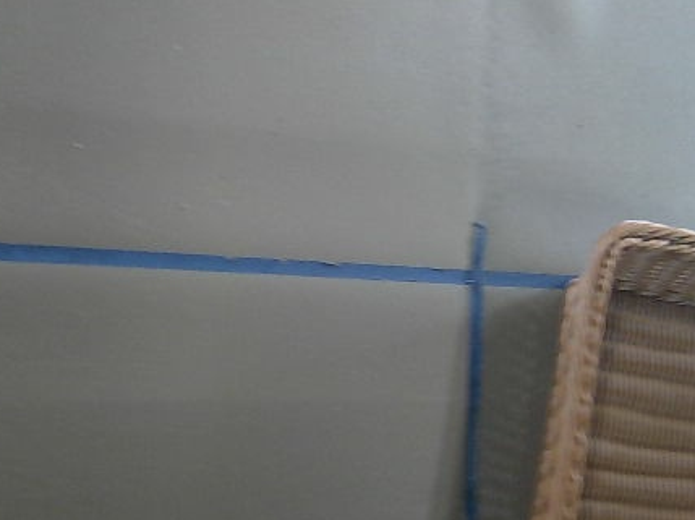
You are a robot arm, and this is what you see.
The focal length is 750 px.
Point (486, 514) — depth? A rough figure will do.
48 centimeters
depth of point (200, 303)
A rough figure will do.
43 centimeters
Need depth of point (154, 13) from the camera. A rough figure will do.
44 centimeters
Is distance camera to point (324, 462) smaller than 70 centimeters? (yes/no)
yes
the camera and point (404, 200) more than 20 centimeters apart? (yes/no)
yes
